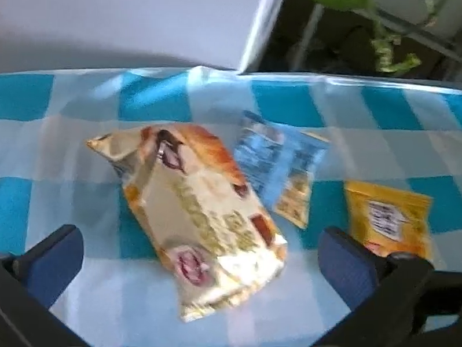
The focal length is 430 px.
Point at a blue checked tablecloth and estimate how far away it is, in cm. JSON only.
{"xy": [21, 198], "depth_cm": 24.8}
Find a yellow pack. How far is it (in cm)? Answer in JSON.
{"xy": [389, 219], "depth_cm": 26.9}
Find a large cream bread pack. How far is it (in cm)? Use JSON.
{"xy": [206, 216], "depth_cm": 21.0}
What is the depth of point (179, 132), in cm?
23.9
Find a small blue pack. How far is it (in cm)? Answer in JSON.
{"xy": [282, 170], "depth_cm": 28.0}
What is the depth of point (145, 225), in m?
0.219
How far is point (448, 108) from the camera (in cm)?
40.0
